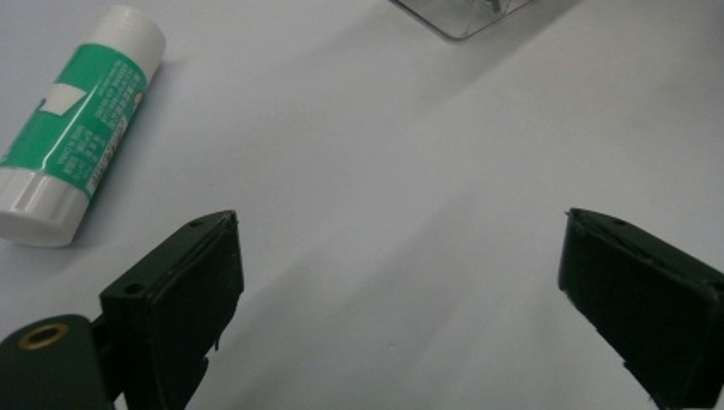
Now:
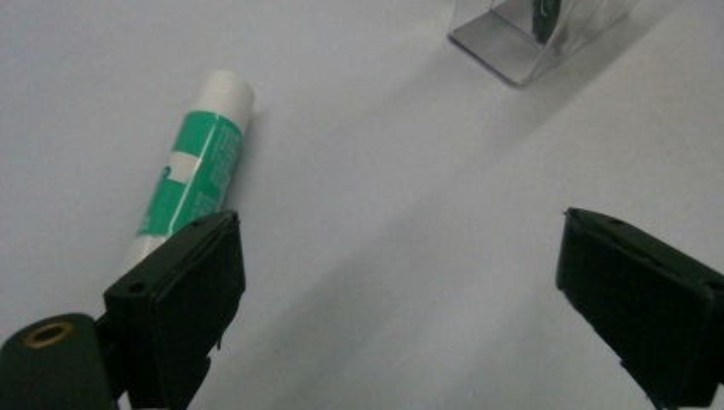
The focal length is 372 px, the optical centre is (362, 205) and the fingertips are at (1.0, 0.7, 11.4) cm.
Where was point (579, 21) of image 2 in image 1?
out of view
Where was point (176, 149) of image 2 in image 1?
[60, 81]
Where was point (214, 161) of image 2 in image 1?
[102, 96]
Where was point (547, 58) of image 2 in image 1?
[485, 14]
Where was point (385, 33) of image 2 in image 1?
out of view
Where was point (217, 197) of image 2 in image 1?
[106, 136]
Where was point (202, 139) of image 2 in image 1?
[95, 75]
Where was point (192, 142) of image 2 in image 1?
[81, 76]
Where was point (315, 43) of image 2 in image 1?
out of view
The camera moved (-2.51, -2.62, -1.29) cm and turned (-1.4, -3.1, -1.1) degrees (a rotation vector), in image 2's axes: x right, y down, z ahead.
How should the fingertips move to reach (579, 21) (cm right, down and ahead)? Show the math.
Same point in image 1: out of view, so can't triangulate
Depth by eye ≈ 20.2 cm
Right of the camera ≈ 11.9 cm
Down from the camera ≈ -10.1 cm
From the fingertips = (right, down, depth) - fingertips = (11.9, -10.1, 20.2) - (1.0, 0.7, 11.4) = (10.9, -10.8, 8.8) cm
Would the fingertips close on that exact spot? no
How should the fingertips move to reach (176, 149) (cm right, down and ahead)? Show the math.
Same point in image 1: (60, 81)
Lens distortion: small
Without the rotation = (60, 81) rotated by (1.4, 3.1, 1.1) degrees = (92, 71)
Shift in x = 92 - 176 = -84 px
Pixels from centre = 92 - 362 = -270 px
Depth = (focal length · move right - pixels from centre · move ahead) / shift = (372 · (-2.51) - (-270) · (-1.29)) / (-84) = (-933.72 - 348.3) / (-84) = -1282.02 / (-84) = 15.3 cm
Right of the camera = (x - centre x) · depth / focal length = (176 - 362) · 15.3 / 372 = -7.7 cm
Down from the camera = (y - centre y) · depth / focal length = (149 - 205) · 15.3 / 372 = -2.3 cm
From the fingertips = (right, down, depth) - fingertips = (-7.7, -2.3, 15.3) - (1.0, 0.7, 11.4) = (-8.7, -3.0, 3.9) cm
Would the fingertips close on that exact spot? no
